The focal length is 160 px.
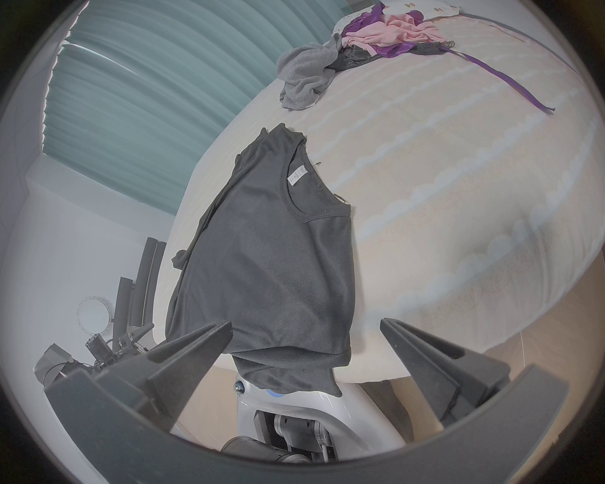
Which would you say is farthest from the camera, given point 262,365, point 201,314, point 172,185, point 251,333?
point 172,185

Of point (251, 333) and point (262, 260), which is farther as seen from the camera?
point (262, 260)

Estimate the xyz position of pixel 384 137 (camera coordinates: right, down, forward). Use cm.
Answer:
(10.3, -13.2, 17.1)

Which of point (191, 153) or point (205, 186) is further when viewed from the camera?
point (191, 153)

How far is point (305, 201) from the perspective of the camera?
0.211 meters

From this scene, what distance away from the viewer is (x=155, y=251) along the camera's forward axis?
1750 mm

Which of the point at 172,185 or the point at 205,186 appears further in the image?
the point at 172,185

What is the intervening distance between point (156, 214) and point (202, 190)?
2322mm

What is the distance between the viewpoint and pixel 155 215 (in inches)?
77.85

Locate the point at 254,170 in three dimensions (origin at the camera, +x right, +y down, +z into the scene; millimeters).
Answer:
(-105, -156, 334)

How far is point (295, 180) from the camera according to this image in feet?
0.772

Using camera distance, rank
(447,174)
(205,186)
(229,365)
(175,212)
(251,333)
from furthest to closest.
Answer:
(175,212) → (205,186) → (229,365) → (251,333) → (447,174)

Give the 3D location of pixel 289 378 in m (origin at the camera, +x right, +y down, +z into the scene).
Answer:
(-0.015, 0.153, 0.150)

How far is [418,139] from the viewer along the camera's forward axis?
0.142 meters

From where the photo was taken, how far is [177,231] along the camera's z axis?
0.722 meters

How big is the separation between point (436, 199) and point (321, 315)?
14.7 centimetres

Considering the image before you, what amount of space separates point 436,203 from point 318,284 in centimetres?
13.2

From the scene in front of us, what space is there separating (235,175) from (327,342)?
1.328 ft

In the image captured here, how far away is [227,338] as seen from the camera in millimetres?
85

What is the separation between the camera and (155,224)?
1.951m

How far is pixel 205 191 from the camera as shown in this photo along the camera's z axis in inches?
22.90

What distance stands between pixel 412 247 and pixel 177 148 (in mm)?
2206
